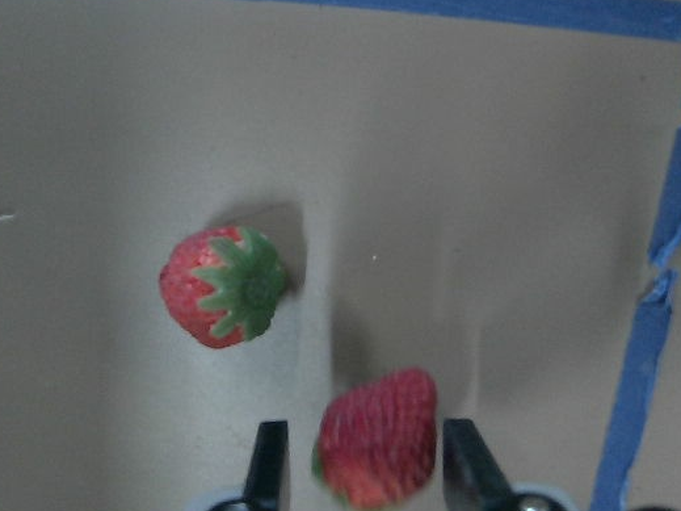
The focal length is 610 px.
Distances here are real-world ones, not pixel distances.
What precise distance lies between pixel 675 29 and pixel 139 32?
0.459 feet

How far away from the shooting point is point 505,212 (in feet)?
0.55

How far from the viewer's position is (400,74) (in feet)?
0.53

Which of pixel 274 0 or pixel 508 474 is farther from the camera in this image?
pixel 508 474

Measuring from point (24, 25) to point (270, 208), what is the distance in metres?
0.09

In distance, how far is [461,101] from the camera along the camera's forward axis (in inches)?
6.36

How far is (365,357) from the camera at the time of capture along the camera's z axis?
0.584 ft

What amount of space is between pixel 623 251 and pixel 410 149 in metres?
0.06

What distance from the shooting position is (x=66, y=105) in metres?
0.17

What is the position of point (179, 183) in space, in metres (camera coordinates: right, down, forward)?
(-0.046, -0.021, 0.172)

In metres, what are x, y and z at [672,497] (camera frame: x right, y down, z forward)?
(0.095, 0.069, 0.179)

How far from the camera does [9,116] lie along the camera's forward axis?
0.17 m

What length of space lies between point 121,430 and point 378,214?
104 mm

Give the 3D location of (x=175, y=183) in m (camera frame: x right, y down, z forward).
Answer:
(-0.047, -0.021, 0.172)

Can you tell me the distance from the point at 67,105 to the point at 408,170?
9.8cm

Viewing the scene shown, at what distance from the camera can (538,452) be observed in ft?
0.59

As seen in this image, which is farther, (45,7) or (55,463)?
(55,463)

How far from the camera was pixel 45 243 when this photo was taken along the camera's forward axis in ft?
0.59

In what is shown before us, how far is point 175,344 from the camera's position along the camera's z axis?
18.2cm

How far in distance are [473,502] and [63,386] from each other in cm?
12.8

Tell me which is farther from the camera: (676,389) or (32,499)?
(32,499)
